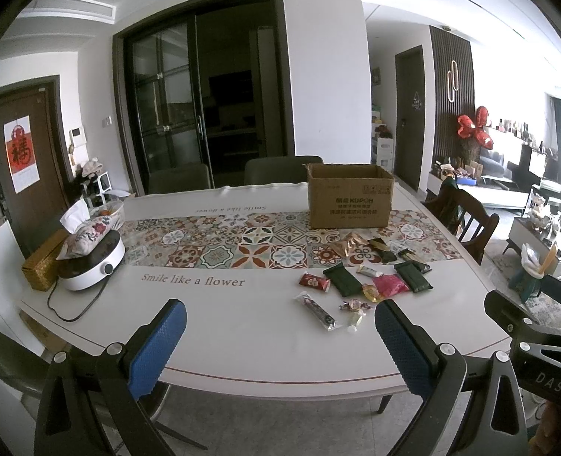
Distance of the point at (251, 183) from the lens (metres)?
1.024 m
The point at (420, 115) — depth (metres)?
2.391 m
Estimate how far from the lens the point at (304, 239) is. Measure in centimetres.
59.7 cm
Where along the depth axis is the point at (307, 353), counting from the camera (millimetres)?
312 mm
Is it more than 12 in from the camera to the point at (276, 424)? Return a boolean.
true
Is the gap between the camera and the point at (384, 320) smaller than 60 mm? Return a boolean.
false
